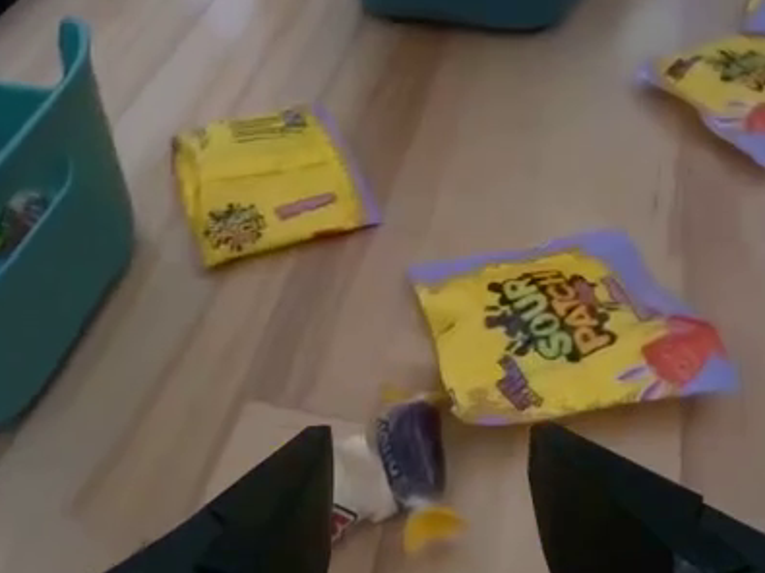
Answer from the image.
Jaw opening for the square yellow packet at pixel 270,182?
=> The span of the square yellow packet at pixel 270,182 from edge to edge is 7.1 cm.
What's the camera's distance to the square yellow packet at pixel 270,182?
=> The scene depth at the square yellow packet at pixel 270,182 is 25.2 cm.
